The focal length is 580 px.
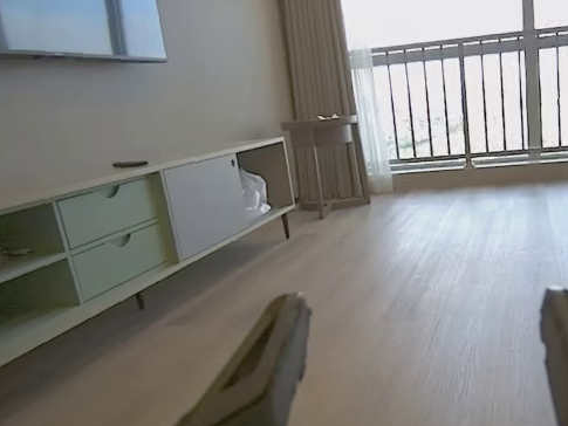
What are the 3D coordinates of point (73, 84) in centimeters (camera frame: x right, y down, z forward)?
(-69.1, -43.2, 214.8)

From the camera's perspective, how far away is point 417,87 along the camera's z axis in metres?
3.532

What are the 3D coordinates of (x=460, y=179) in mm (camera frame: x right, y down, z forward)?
(1063, -203, 3391)

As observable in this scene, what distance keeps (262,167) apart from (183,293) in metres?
0.717

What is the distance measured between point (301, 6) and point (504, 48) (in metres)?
1.235

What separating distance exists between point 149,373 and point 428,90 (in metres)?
2.568

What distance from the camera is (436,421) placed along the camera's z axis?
109.6 cm

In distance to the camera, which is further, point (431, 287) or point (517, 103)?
point (517, 103)

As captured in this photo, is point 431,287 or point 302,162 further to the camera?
point 302,162

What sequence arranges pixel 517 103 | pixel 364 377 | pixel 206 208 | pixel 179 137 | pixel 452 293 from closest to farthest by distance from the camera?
1. pixel 364 377
2. pixel 452 293
3. pixel 206 208
4. pixel 179 137
5. pixel 517 103

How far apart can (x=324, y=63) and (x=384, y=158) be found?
0.668 m

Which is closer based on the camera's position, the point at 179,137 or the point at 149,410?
the point at 149,410

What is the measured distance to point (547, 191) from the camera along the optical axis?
9.279ft

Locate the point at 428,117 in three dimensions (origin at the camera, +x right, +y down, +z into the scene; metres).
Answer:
(0.895, -0.602, 3.546)

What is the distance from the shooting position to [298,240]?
2672 mm

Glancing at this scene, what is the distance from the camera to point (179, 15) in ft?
8.887

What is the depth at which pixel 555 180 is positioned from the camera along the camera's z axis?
3131 mm

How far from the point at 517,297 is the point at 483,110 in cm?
208.8

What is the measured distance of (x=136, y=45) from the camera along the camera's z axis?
231.3 centimetres

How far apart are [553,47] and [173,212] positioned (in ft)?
8.053

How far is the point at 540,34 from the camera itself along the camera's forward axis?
3.168m

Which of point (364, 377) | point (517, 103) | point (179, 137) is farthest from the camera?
point (517, 103)

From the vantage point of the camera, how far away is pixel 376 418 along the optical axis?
1151 mm
